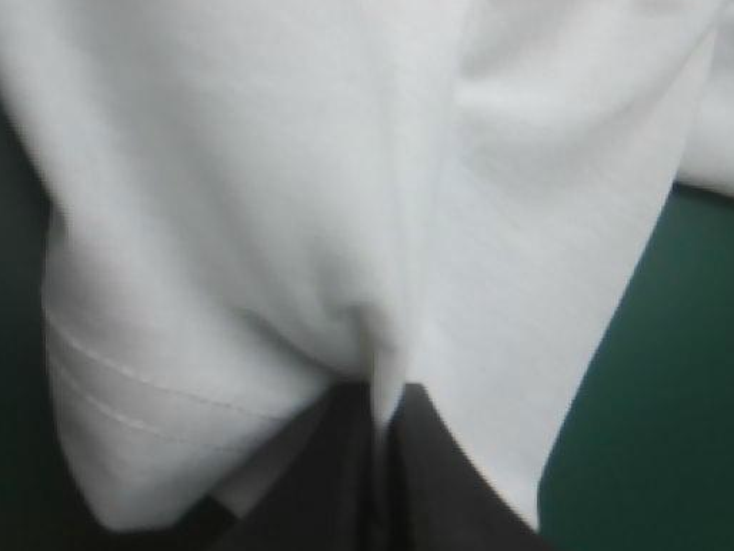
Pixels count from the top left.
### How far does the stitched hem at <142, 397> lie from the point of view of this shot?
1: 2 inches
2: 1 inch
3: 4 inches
3

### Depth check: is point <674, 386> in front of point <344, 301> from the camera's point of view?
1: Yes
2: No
2

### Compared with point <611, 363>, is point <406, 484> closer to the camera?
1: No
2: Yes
2

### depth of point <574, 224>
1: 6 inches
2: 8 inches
1

